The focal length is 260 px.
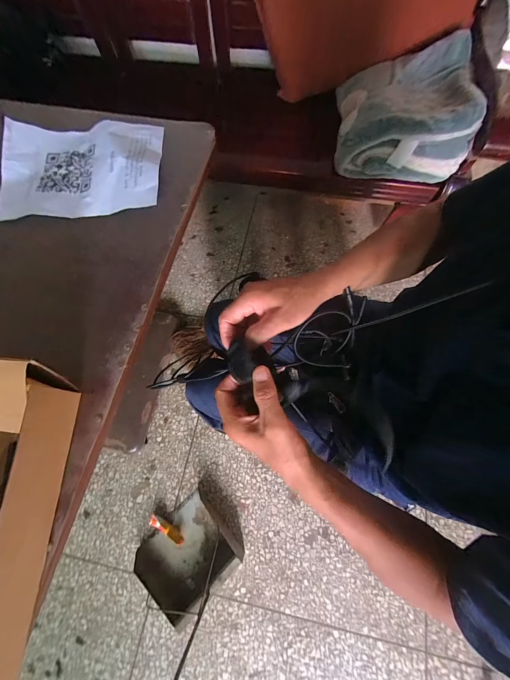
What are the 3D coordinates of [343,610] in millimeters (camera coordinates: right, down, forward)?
(273, 836, 797)

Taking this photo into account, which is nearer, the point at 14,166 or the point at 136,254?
the point at 136,254

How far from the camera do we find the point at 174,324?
1051 mm

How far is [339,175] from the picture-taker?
90.2cm

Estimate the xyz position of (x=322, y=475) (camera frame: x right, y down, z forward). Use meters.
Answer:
(0.075, 0.150, 0.286)

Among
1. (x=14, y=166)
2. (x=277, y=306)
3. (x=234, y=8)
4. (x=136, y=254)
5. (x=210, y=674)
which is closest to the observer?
(x=277, y=306)

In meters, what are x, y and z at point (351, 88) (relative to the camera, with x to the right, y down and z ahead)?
(0.346, -0.903, 0.925)

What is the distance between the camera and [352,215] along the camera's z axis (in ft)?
4.020

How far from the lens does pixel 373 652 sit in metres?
0.763

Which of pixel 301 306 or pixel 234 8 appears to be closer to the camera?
pixel 301 306

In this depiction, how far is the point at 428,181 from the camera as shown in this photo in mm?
818

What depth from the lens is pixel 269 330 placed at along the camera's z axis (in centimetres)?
29.7

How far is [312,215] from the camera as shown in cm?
123.4

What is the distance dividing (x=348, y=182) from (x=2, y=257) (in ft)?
3.257

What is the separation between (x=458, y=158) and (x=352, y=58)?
2.146ft

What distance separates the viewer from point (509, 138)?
0.663 m

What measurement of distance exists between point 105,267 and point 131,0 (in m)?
1.263

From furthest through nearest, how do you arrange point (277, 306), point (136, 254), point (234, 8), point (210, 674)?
point (234, 8) → point (210, 674) → point (136, 254) → point (277, 306)

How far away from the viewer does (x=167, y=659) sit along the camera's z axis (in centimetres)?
79.4

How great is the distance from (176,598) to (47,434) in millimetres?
782

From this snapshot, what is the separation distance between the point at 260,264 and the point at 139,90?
1037mm

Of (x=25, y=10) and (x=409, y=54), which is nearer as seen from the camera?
(x=409, y=54)

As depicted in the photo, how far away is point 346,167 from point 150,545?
4.650ft
